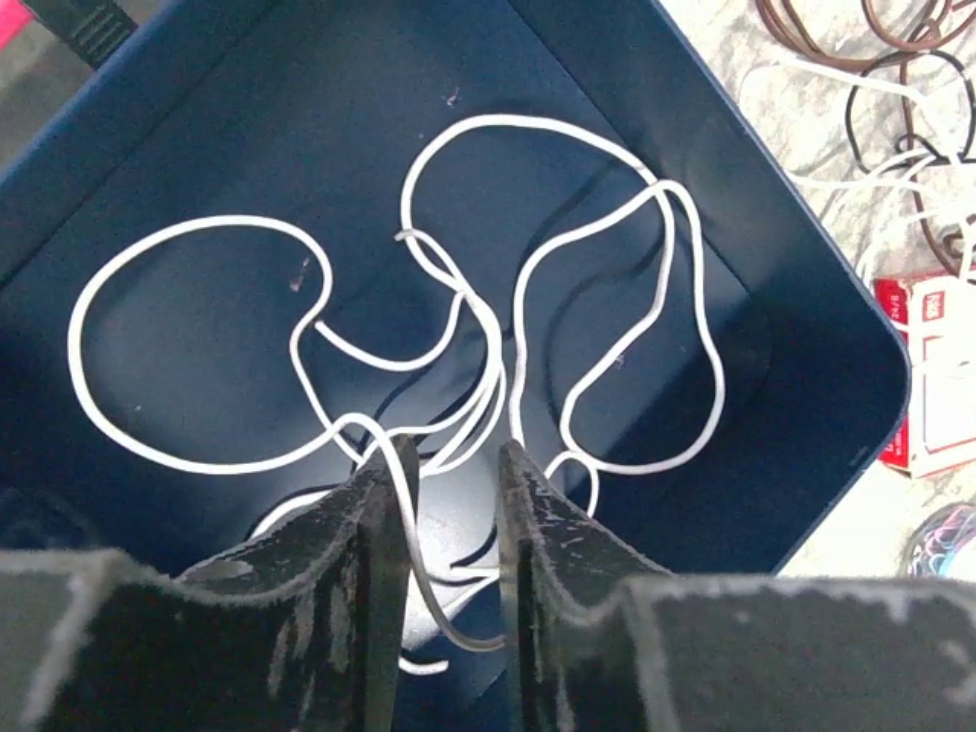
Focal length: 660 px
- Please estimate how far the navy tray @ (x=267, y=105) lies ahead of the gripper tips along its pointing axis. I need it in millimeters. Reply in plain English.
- The gripper's remaining advance to be level with the navy tray @ (x=267, y=105) is 78 mm.
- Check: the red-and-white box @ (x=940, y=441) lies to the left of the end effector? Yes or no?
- No.
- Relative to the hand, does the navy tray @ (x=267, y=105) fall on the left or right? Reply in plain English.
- In the photo, the navy tray @ (x=267, y=105) is found to the left of the gripper.
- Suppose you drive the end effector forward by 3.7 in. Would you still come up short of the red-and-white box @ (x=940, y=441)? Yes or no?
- No.
